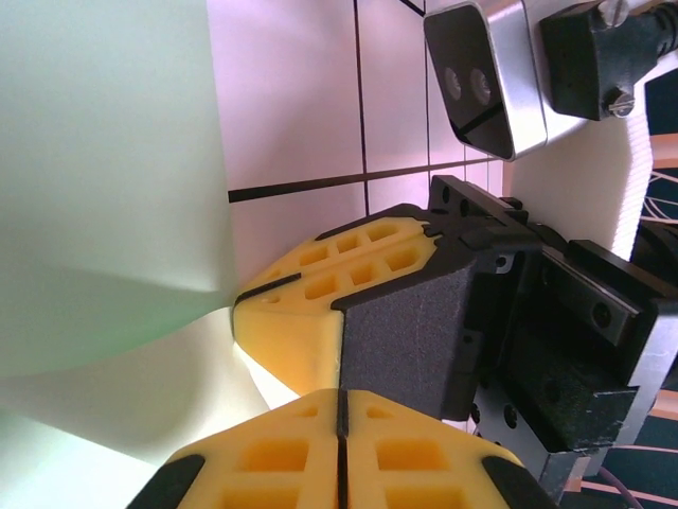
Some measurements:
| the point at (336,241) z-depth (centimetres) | 15 |
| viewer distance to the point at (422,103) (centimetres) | 28 |
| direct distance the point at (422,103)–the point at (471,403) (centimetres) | 21 |
